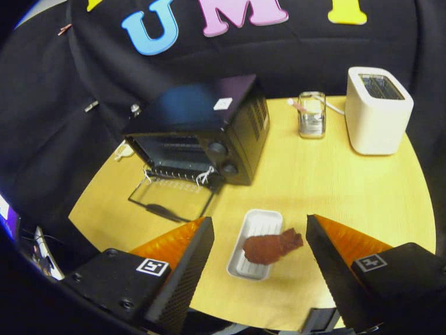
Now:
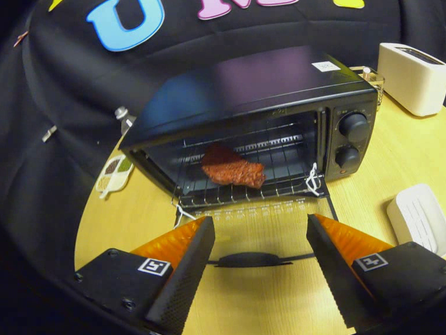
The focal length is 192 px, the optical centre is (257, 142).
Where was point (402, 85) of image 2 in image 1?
[353, 118]
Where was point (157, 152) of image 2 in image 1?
[142, 138]
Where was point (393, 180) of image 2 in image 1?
[277, 201]
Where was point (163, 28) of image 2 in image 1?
[178, 41]
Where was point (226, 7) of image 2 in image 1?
[224, 27]
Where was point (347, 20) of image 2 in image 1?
[346, 38]
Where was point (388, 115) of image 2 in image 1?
[330, 145]
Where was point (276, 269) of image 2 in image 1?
[172, 221]
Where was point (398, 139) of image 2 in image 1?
[316, 170]
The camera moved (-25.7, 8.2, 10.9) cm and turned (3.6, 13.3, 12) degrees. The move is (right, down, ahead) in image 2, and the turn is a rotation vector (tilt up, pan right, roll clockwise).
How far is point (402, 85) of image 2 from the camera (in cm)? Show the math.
Match in image 1: (353, 118)
Lens distortion: too large to triangulate
Depth: about 36.9 cm
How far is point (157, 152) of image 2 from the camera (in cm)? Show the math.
Match in image 1: (142, 138)
Lens distortion: too large to triangulate
Depth: about 25.8 cm
